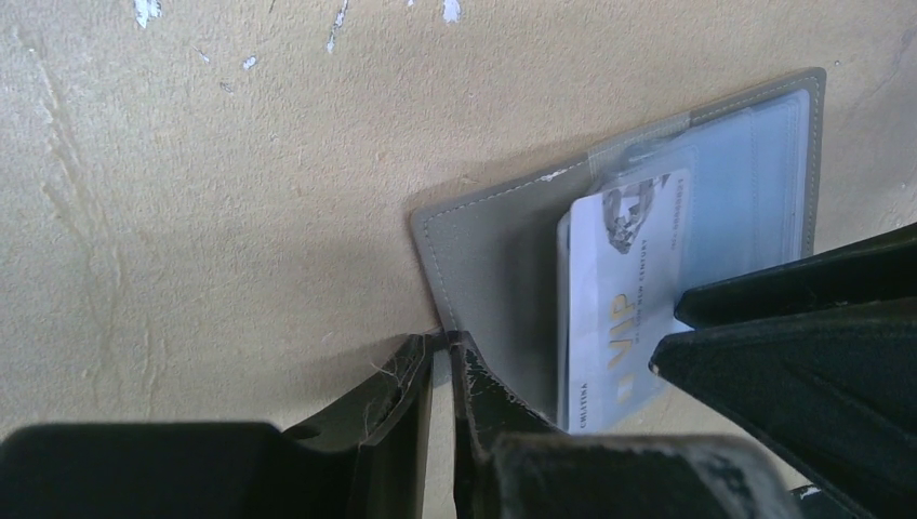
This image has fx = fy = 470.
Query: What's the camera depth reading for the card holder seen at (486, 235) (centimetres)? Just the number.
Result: 14.7
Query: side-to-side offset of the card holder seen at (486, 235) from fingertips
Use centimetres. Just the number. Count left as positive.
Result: -1.4
